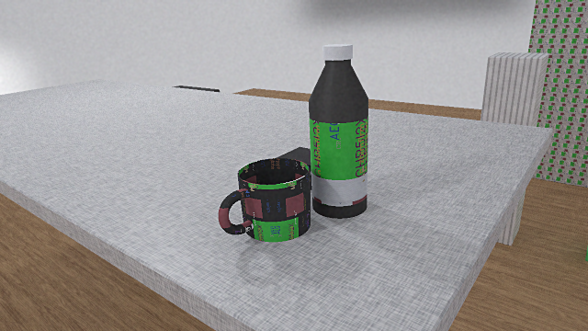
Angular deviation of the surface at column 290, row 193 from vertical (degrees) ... 0
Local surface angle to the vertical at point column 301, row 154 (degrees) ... 90
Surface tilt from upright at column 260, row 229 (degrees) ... 2
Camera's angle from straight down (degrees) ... 69
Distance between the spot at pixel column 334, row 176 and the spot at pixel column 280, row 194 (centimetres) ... 7
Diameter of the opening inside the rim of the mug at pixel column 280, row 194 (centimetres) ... 7
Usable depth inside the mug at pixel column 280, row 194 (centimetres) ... 6
